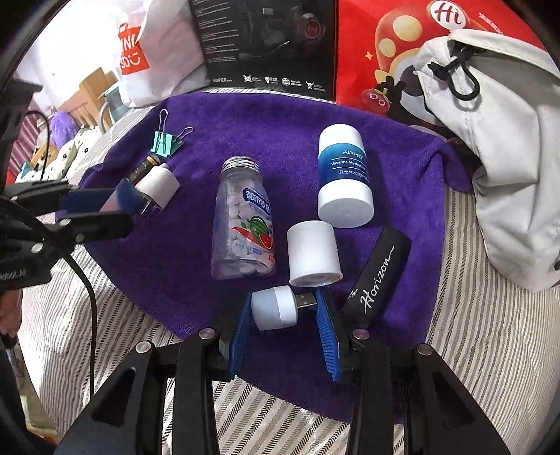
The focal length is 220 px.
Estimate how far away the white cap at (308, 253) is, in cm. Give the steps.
True size ≈ 2.6 cm
Edge pixels: (288, 255), (337, 252)
Apparent size = √((337 - 288)² + (255 - 252)²) = 49 px
Distance = focal length × true size / apparent size = 220 × 2.6 / 49 = 11.7 cm
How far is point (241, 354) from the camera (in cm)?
7.8
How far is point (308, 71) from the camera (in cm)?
20.6
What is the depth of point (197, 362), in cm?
5.9
